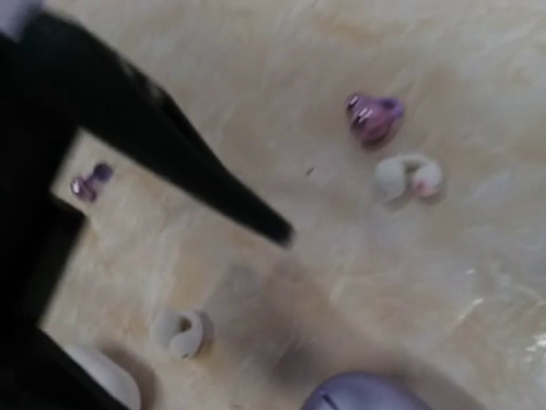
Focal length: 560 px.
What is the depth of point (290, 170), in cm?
27.4
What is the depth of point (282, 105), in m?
0.30
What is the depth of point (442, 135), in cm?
23.7
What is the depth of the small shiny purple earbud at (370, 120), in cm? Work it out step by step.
Physical span ≈ 2.3 cm
Opposite edges: (348, 118), (398, 124)
Span in pixels = √((398 − 348)² + (124 − 118)²) = 50 px
Depth = focal length × physical span ÷ span in pixels = 560 × 2.3 ÷ 50 = 25.8 cm
